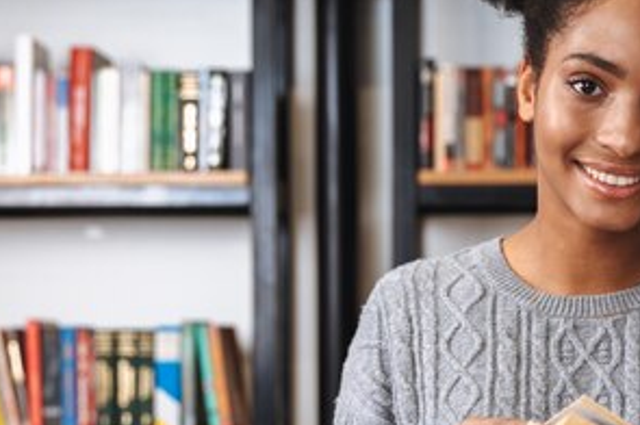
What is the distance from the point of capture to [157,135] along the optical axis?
111 inches

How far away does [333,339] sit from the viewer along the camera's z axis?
9.27ft

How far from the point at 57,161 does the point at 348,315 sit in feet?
2.09

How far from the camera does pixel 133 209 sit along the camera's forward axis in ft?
9.34

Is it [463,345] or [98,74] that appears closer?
[463,345]

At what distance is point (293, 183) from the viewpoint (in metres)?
3.05

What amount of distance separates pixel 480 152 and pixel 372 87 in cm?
38

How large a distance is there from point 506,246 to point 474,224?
1799 mm

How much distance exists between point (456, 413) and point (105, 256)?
2025 mm

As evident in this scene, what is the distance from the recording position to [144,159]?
2816 mm

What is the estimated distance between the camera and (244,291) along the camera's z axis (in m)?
3.05

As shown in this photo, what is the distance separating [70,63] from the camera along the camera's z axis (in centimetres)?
292

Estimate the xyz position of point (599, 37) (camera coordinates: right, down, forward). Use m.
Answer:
(0.21, -0.13, 1.08)

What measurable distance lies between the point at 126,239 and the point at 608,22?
209 centimetres

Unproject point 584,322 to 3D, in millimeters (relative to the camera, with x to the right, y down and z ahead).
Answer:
(210, 87, 1132)

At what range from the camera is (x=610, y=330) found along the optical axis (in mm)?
1123

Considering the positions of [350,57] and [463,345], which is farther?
[350,57]

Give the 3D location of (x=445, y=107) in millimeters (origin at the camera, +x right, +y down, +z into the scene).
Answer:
(242, -202, 2778)

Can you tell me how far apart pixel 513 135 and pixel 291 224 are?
532mm

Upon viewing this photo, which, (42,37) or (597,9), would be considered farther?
(42,37)

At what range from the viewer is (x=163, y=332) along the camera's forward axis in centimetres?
278
